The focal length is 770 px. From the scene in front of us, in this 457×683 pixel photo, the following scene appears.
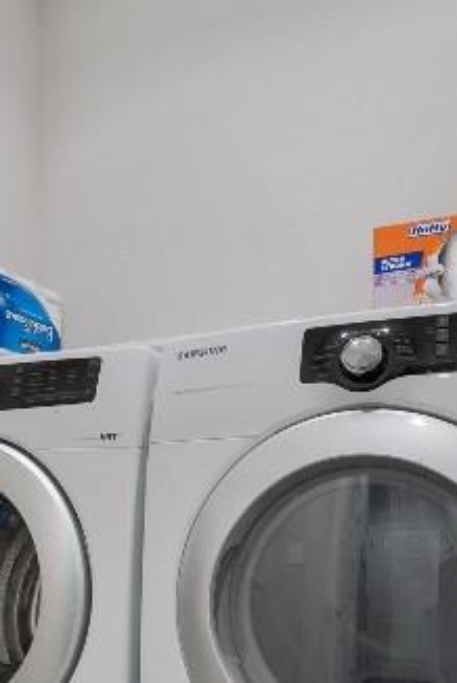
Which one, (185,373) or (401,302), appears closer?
(185,373)

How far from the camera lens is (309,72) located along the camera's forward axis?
2.03m

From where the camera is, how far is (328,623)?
974mm

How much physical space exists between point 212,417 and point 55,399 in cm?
27

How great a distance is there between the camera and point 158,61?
221 cm

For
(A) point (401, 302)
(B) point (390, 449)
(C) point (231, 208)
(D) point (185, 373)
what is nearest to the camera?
(B) point (390, 449)

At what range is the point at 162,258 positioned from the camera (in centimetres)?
208

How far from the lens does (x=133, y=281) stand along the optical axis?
6.86 ft

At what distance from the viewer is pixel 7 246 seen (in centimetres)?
209

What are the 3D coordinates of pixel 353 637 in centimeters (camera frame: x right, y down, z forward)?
(16, 39, 96)

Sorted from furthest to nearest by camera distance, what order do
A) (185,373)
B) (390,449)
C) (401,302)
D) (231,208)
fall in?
(231,208) > (401,302) > (185,373) > (390,449)

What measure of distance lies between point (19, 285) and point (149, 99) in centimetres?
73

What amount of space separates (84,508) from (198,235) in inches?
42.8

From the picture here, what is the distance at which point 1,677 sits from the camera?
3.80 feet

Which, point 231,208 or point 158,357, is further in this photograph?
point 231,208

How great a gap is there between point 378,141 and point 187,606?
1282 millimetres

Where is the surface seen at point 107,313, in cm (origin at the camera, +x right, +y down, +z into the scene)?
(-32, -6, 209)

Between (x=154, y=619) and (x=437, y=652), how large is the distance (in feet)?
1.21

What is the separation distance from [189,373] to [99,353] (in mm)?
164

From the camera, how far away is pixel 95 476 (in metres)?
1.09

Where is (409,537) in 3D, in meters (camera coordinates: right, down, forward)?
(0.23, 0.25, 0.96)

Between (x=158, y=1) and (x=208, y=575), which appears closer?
(x=208, y=575)

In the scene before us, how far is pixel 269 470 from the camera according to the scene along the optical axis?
3.21ft
